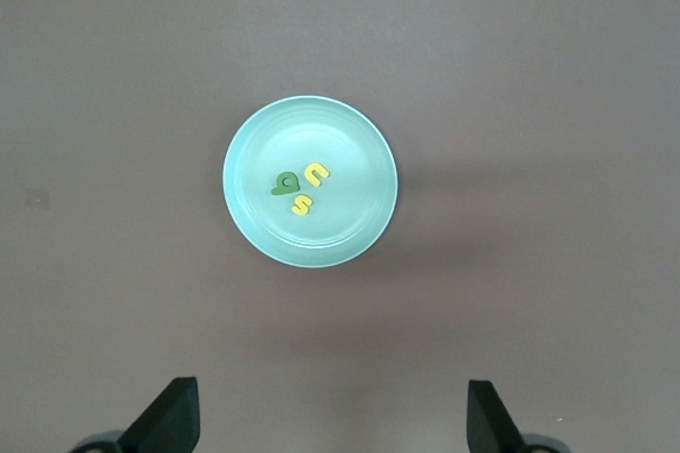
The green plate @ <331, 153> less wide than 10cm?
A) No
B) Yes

A)

